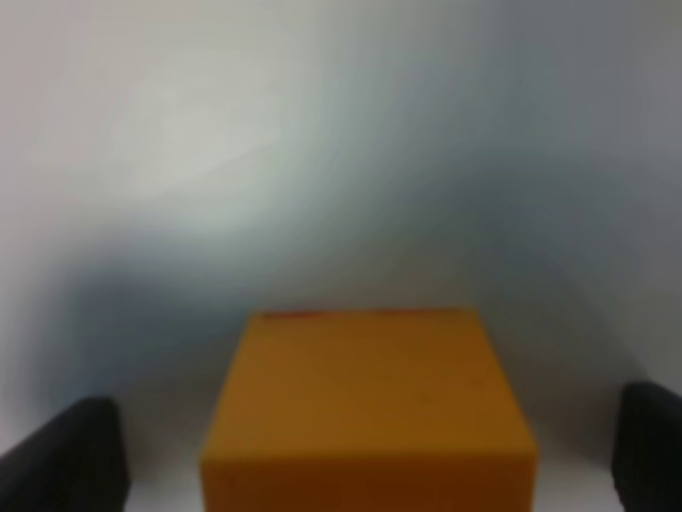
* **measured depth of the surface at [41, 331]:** 4.3 inches
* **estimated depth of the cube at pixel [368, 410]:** 3.4 inches
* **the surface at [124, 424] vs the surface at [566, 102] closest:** the surface at [566, 102]
